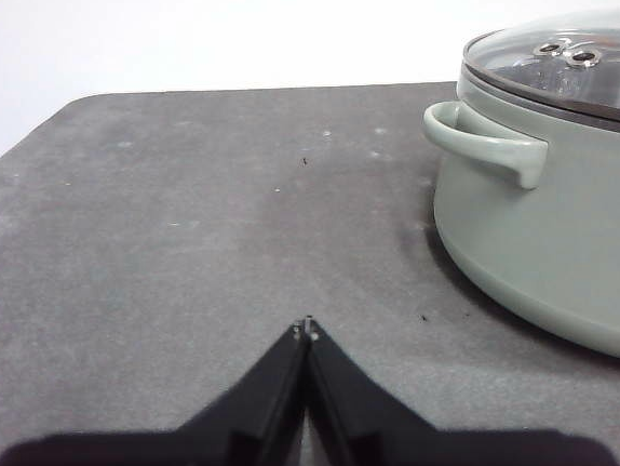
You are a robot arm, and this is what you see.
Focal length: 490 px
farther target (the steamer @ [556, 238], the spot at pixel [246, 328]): The spot at pixel [246, 328].
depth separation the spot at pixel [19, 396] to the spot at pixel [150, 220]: 15.9 centimetres.
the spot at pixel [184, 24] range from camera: 70.9 centimetres.
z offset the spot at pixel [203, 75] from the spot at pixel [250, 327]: 44.1 centimetres.
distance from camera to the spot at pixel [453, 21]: 73.5 centimetres.
